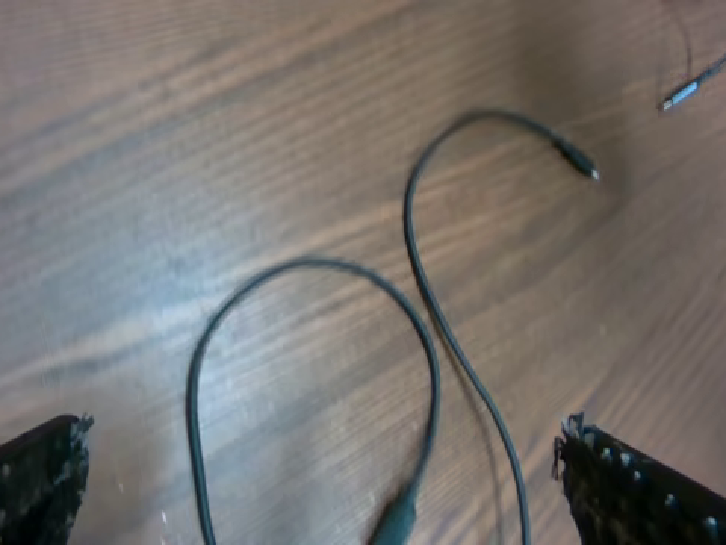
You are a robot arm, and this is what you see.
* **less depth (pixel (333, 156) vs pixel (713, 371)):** pixel (333, 156)
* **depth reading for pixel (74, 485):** 90 mm
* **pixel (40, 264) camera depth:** 209 mm
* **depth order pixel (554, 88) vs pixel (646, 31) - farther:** pixel (646, 31)
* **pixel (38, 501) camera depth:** 78 mm
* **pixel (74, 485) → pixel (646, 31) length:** 533 mm
